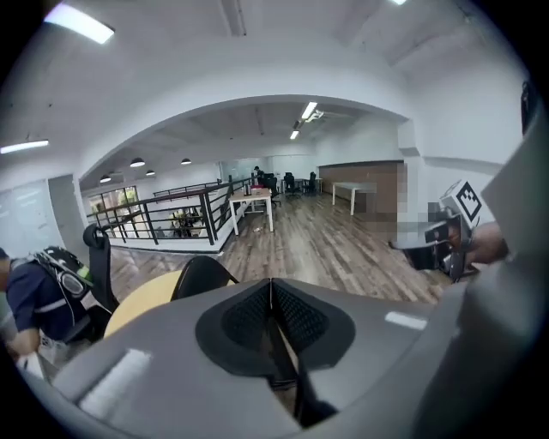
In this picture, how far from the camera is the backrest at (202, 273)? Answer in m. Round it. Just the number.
0.4

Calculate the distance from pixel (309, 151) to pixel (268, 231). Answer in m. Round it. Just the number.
4.7

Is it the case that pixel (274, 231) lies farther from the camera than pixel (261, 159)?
no

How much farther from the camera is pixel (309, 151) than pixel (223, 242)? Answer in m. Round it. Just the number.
3.3

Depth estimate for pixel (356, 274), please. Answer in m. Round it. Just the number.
1.3

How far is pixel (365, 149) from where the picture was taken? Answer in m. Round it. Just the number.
2.9

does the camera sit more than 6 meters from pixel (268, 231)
no

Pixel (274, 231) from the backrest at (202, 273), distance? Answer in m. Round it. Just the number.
2.2

